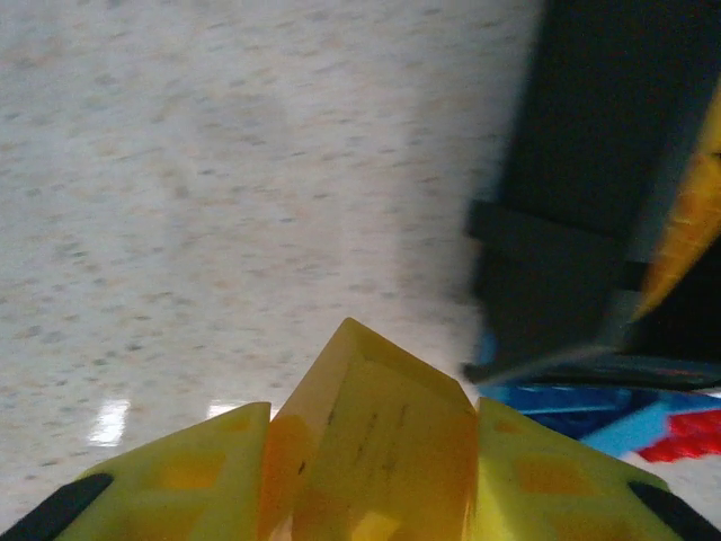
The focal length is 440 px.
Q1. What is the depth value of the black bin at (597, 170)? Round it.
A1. 12 cm.

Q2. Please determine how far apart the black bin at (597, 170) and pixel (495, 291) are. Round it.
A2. 6 cm.

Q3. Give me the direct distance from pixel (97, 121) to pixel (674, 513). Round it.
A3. 16 cm.

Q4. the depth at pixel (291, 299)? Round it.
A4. 16 cm.

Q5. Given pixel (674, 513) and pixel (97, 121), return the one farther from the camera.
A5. Pixel (97, 121).

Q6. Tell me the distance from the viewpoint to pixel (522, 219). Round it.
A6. 14 cm.

